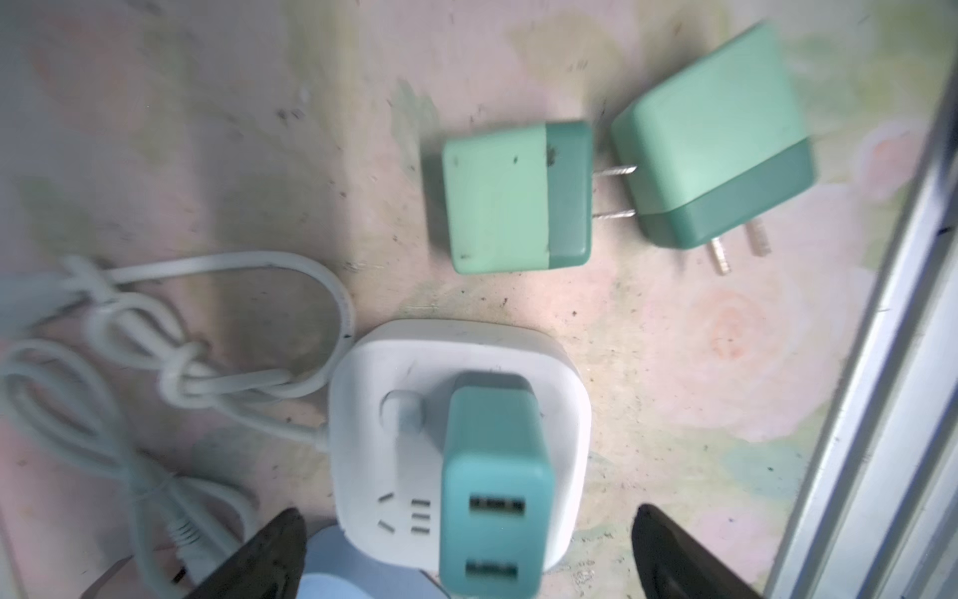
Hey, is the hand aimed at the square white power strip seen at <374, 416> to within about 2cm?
No.
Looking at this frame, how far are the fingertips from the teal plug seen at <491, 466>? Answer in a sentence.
The gap between the jaw tips and the teal plug seen at <491, 466> is about 3.1cm.
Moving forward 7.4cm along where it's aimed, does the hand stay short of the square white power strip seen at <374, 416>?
No.
